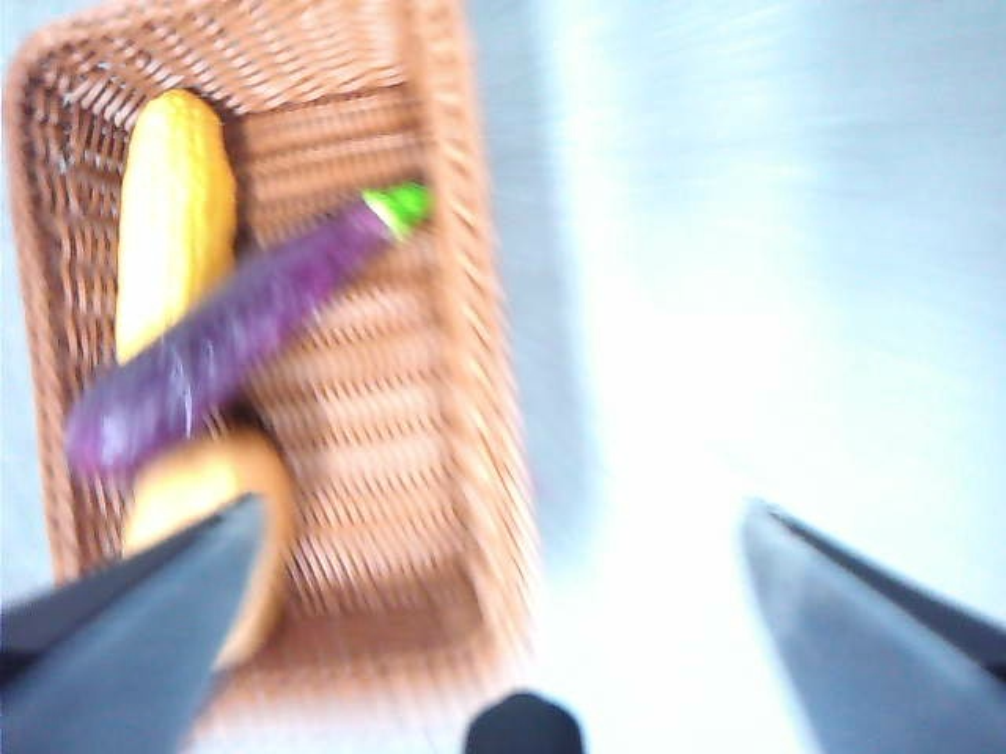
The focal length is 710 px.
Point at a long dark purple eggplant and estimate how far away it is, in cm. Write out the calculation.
Position in the image: (148, 404)
Edge pixels: (218, 290), (269, 355)
Span in the image = √((269 − 218)² + (355 − 290)²) = 83 px
Real span ≈ 2.9 cm
Distance = focal length × real span ÷ span in the image = 710 × 2.9 ÷ 83 = 24.8 cm
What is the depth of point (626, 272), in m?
0.302
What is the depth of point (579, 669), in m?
0.087
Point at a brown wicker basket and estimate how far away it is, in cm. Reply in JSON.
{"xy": [340, 95], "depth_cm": 31.1}
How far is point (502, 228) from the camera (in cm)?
31.0
